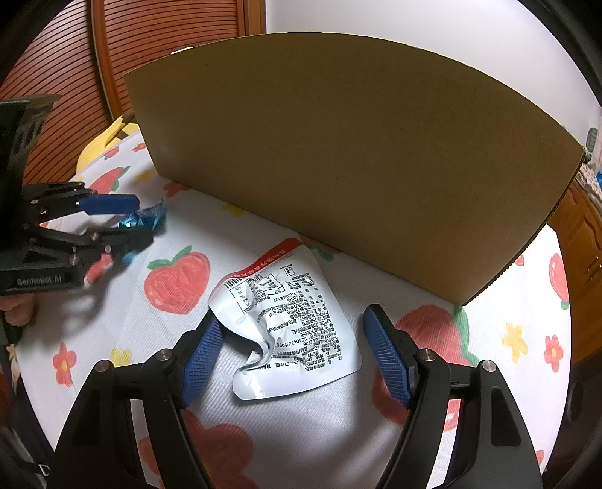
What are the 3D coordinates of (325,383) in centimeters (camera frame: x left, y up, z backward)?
(-1.5, -6.5, -10.0)

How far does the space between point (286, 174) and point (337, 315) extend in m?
0.081

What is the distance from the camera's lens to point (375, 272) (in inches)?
5.58

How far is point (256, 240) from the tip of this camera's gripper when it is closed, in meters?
0.059

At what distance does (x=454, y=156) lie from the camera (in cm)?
6.8

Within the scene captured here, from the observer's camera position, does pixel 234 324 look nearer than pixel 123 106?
Yes

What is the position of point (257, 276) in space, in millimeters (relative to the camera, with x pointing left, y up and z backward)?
(19, -14, -119)

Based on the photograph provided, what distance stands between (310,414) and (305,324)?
4.7 centimetres

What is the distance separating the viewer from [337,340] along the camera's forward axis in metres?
0.108

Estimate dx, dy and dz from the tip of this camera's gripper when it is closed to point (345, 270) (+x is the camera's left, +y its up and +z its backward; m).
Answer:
(-0.031, 0.024, -0.014)

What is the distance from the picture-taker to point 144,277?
139 millimetres

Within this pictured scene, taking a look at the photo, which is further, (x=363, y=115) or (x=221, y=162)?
(x=221, y=162)

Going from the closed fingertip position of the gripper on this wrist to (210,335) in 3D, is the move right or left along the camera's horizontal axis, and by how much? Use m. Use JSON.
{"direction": "left", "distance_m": 0.039}

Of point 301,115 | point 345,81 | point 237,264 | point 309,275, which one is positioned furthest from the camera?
point 237,264

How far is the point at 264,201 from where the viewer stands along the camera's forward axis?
0.155 m

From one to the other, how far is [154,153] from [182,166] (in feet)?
0.171

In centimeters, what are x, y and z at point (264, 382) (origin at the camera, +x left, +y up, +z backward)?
(1.4, -6.1, -9.4)

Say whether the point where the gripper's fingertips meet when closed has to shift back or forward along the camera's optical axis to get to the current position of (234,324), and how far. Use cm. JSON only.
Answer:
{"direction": "back", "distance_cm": 2.4}

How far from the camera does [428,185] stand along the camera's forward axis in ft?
0.278

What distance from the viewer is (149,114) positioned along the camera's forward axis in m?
0.144

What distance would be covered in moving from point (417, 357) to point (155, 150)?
0.255 metres

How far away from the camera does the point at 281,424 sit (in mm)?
88

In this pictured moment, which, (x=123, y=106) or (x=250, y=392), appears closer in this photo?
(x=250, y=392)

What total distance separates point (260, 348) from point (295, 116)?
0.113 m

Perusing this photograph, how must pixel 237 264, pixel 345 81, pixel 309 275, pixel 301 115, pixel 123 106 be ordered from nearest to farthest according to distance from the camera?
pixel 345 81, pixel 301 115, pixel 309 275, pixel 237 264, pixel 123 106

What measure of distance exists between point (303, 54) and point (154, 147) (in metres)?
0.180

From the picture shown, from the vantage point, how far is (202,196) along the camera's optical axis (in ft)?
0.624
